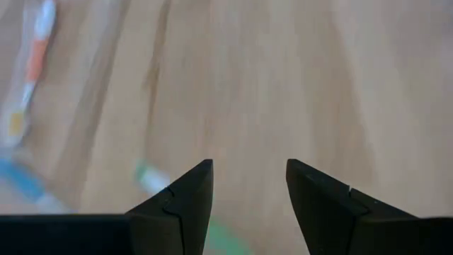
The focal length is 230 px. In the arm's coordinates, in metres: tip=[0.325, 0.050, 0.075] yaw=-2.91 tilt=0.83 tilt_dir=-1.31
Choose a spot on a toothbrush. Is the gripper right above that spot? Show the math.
Toothbrush: at (18, 125)
Spot straight below the gripper: (244, 197)
Gap right in the image ≈ -0.200 m
Gap up in the image ≈ 0.059 m
Image right, in the arm's axes = (cos(yaw), sin(yaw)) = (cos(-2.91), sin(-2.91)) = (-0.973, -0.230)
Image up, in the arm's axes = (-sin(yaw), cos(yaw)) = (0.230, -0.973)
Move = gap right · image right + gap up · image up = -0.200 · (-0.973, -0.230) + 0.059 · (0.230, -0.973) = (0.208, -0.011) m
Target = tip + move = (0.325, 0.050) + (0.208, -0.011) = (0.533, 0.039) m
Distance to move = √(0.208² + (-0.011)²) = 0.208 m
Lined up (within 0.02 m)? 0.208 ≥ 0.02, so no
